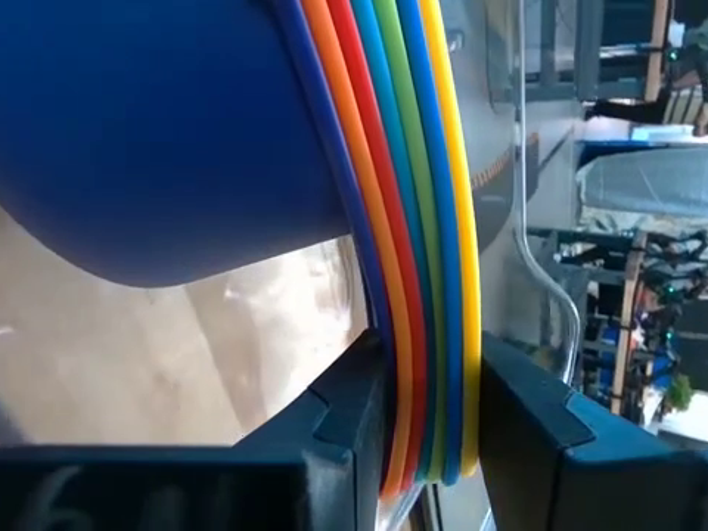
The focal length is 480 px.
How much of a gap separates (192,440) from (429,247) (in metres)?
0.136

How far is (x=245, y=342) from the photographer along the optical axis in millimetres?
190

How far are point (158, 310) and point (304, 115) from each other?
0.103 meters

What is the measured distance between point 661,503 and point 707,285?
419.3cm

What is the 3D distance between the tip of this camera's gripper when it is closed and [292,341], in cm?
11.6

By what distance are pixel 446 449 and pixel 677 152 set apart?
4.215 metres

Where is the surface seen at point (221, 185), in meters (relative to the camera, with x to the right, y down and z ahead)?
(-0.024, -0.014, 0.088)

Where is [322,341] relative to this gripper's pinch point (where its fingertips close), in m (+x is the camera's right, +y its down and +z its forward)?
(-0.033, 0.017, 0.125)

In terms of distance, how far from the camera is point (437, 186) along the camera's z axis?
0.254 feet

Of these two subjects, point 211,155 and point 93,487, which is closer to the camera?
point 93,487

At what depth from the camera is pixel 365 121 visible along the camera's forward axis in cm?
7.5

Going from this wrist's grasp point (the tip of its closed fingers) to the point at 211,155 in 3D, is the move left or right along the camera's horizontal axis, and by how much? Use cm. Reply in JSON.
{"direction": "left", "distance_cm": 4.3}

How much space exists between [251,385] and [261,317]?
2.8 centimetres

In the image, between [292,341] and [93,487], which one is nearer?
[93,487]

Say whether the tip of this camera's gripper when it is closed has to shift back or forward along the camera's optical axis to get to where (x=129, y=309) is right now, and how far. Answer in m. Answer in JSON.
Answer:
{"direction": "forward", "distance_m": 0.041}

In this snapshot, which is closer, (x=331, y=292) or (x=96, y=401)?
(x=96, y=401)

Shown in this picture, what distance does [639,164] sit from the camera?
3.534 metres

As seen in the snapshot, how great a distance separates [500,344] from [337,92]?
0.057m

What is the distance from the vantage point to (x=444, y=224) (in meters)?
0.079

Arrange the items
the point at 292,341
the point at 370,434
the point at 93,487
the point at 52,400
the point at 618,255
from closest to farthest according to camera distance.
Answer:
1. the point at 93,487
2. the point at 370,434
3. the point at 52,400
4. the point at 292,341
5. the point at 618,255

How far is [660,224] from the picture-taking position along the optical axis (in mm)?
3444

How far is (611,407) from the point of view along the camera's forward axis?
3229 millimetres

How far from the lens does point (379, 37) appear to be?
0.234 feet

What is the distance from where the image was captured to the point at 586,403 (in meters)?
0.068

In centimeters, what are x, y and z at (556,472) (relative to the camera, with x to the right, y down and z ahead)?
(2.6, 2.7, 6.0)

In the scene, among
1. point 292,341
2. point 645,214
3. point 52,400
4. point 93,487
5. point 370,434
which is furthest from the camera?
point 645,214

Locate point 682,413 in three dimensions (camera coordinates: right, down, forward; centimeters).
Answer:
(246.5, 111.5, 338.0)
